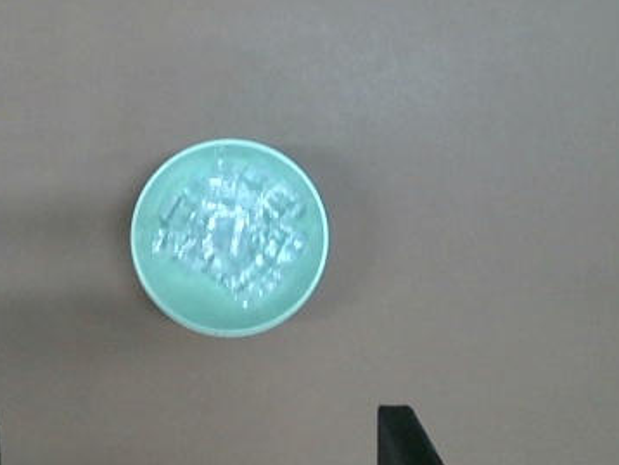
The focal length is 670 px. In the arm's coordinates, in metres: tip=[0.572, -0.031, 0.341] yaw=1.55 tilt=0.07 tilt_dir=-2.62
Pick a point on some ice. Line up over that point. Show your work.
Ice: pixel (230, 227)
Where the gripper would land: (228, 237)
Error right in the image: about 0.002 m
Error up in the image: about 0.007 m
Image right, in the arm's axes = (cos(yaw), sin(yaw)) = (cos(1.55), sin(1.55)) = (0.021, 1.000)
Image up, in the arm's axes = (-sin(yaw), cos(yaw)) = (-1.000, 0.021)
Move = error right * image right + error up * image up = 0.002 * (0.021, 1.000) + 0.007 * (-1.000, 0.021) = (-0.007, 0.002) m
Goal = tip + move = (0.572, -0.031) + (-0.007, 0.002) = (0.565, -0.029) m
Distance to move = sqrt((-0.007)^2 + 0.002^2) = 0.007 m
Lined up to begin with (within 0.02 m)? 0.007 < 0.02, so yes
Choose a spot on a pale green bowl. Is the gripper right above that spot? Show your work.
Pale green bowl: pixel (191, 298)
Where the gripper would land: (228, 237)
Error right in the image: about -0.027 m
Error up in the image: about -0.043 m
Image right, in the arm's axes = (cos(yaw), sin(yaw)) = (cos(1.55), sin(1.55)) = (0.021, 1.000)
Image up, in the arm's axes = (-sin(yaw), cos(yaw)) = (-1.000, 0.021)
Move = error right * image right + error up * image up = -0.027 * (0.021, 1.000) + (-0.043) * (-1.000, 0.021) = (0.042, -0.028) m
Goal = tip + move = (0.572, -0.031) + (0.042, -0.028) = (0.614, -0.059) m
Distance to move = sqrt(0.042^2 + (-0.028)^2) = 0.050 m
Lined up (within 0.02 m)? 0.050 >= 0.02, so no
